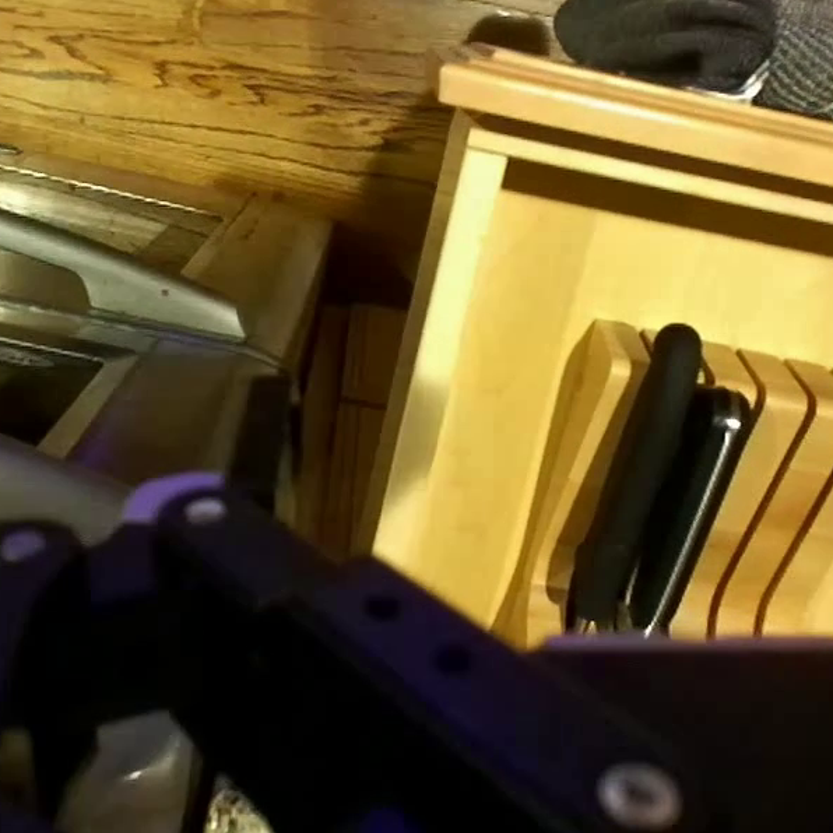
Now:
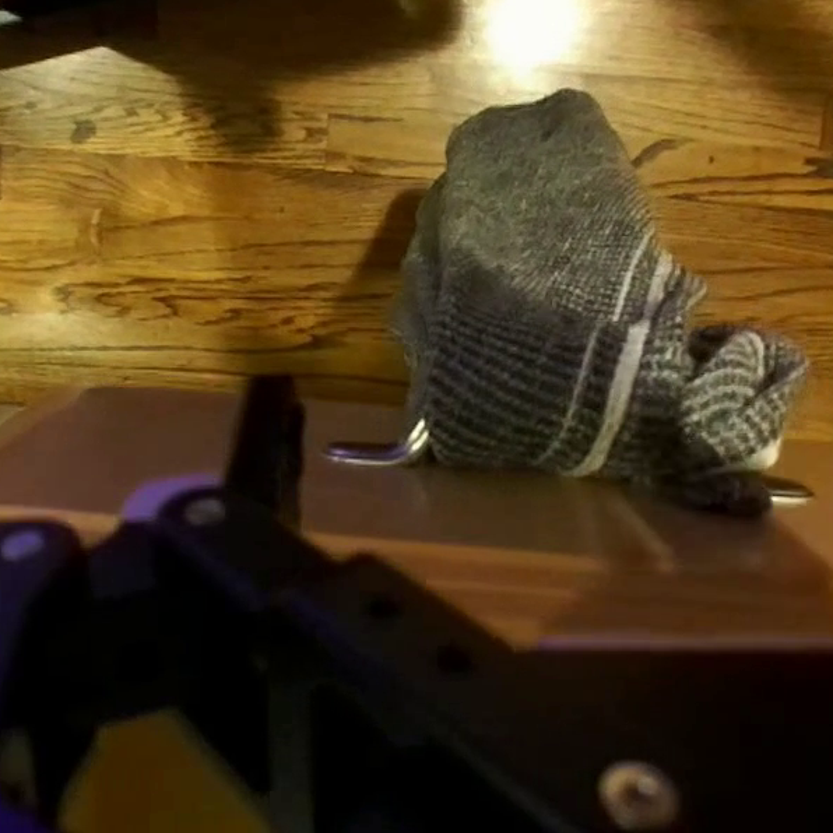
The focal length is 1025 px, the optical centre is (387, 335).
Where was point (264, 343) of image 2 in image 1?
[340, 140]
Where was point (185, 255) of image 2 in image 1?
[278, 48]
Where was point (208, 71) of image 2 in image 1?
out of view
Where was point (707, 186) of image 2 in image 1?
hidden
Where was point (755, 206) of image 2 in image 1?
hidden
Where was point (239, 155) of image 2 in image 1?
out of view
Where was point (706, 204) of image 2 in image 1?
hidden
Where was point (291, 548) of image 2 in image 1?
on the gripper
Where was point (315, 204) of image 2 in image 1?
[405, 17]
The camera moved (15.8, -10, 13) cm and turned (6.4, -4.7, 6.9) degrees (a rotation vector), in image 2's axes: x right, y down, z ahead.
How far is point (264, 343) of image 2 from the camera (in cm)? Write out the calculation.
In image 1: (340, 140)
Lens distortion: small
Without the rotation = (340, 140) rotated by (-6.4, 4.7, -6.9) degrees = (408, 258)
Disparity in x = 408 - 264 = 144 px
Pixels from centre = 408 - 387 = 21 px
Depth = (focal length × move right - pixels from centre × move ahead) / disparity = (1025 × 15.8 - 21 × 13) / 144 = (16195 - 273) / 144 = 15922 / 144 = 110.6 cm
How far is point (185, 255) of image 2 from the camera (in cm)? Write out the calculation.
In image 1: (278, 48)
Lens distortion: small
Without the rotation = (278, 48) rotated by (-6.4, 4.7, -6.9) degrees = (338, 179)
Disparity in x = 338 - 185 = 153 px
Pixels from centre = 338 - 387 = -49 px
Depth = (focal length × move right - pixels from centre × move ahead) / disparity = (1025 × 15.8 - (-49) × 13) / 153 = (16195 - (-637)) / 153 = 16832 / 153 = 110.0 cm
